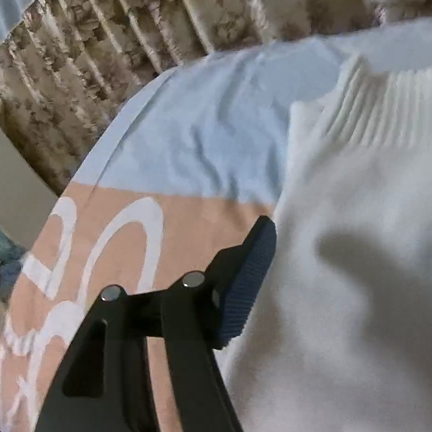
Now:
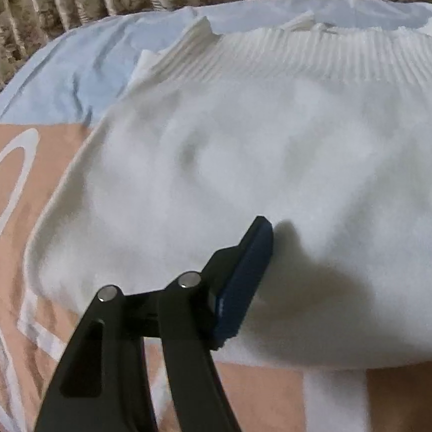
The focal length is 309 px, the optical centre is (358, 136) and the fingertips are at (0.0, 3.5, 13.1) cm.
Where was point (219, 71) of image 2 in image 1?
[410, 127]
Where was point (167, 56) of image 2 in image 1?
[337, 113]
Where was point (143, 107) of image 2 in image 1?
[335, 193]
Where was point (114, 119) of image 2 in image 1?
[299, 209]
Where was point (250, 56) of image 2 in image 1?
out of view
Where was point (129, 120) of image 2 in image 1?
[320, 214]
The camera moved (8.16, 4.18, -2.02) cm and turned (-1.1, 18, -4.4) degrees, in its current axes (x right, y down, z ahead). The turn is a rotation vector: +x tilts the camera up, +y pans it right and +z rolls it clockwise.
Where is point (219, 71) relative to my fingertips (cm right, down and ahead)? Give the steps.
Match in image 1: (410, 127)
Lens distortion: too large to triangulate
Depth ≈ 21.7 cm
Right of the camera ≈ -10.7 cm
Down from the camera ≈ -5.0 cm
Offset = (right, down, depth) − fingertips = (-10.7, -5.0, 21.7) − (0.0, 3.5, 13.1) = (-10.7, -8.5, 8.6) cm
Would closing now pinch that exact spot? no
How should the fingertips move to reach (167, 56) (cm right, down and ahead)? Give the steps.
Match in image 1: (337, 113)
Lens distortion: too large to triangulate
Depth ≈ 20.8 cm
Right of the camera ≈ -15.5 cm
Down from the camera ≈ -6.4 cm
Offset = (right, down, depth) − fingertips = (-15.5, -6.4, 20.8) − (0.0, 3.5, 13.1) = (-15.5, -9.9, 7.7) cm
Would closing now pinch that exact spot? no
